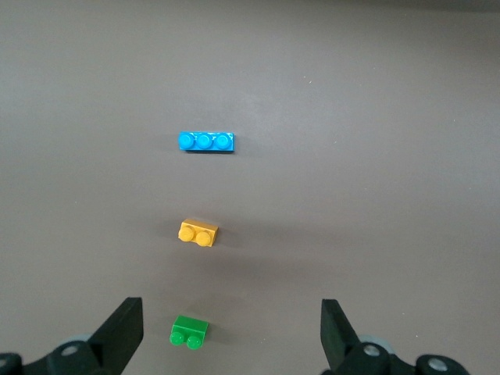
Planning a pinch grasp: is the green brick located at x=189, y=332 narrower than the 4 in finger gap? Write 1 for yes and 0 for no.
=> 1
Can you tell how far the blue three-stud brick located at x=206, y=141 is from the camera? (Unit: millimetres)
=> 521 mm.
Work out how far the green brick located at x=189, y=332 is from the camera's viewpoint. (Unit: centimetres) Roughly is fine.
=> 56 cm.
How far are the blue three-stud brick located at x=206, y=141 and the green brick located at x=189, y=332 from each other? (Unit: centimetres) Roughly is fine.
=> 35 cm.
